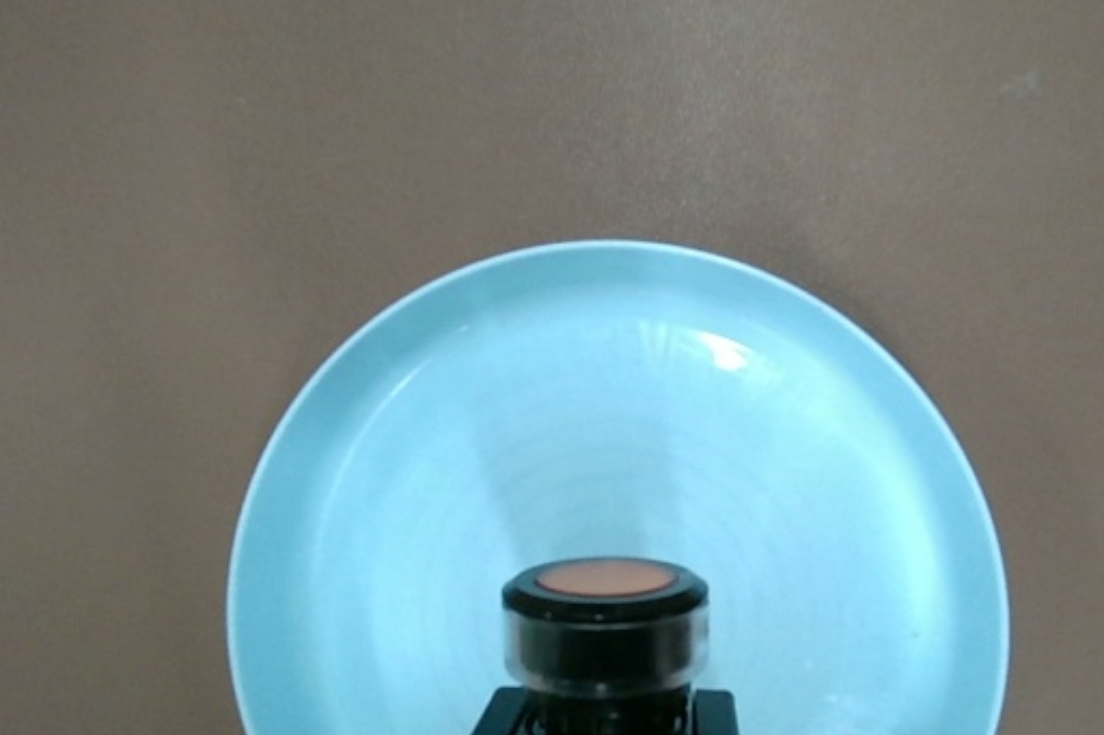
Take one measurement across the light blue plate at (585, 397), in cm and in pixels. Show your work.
Real size ≈ 17.9 cm
Opposite edges: (238, 533), (992, 533)
Size in pixels = 992 - 238 = 754 px
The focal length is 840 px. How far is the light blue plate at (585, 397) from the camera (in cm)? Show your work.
Distance from the camera = focal length · real size / size in pixels = 840 · 17.9 / 754 = 19.9 cm
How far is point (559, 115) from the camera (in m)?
0.208
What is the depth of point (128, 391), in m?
0.219
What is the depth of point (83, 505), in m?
0.223
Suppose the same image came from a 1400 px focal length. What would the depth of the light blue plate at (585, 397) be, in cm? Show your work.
Distance from the camera = focal length · real size / size in pixels = 1400 · 17.9 / 754 = 33.2 cm
